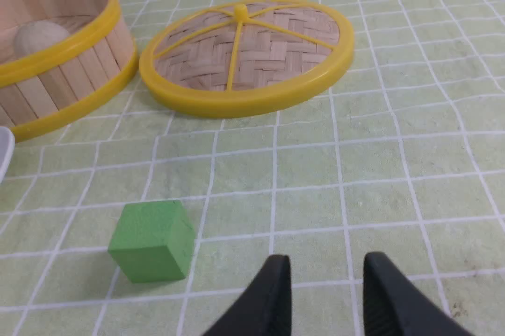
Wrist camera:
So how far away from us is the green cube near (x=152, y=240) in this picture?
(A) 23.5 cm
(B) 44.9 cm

A

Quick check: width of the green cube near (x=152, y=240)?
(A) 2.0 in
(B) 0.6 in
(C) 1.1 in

A

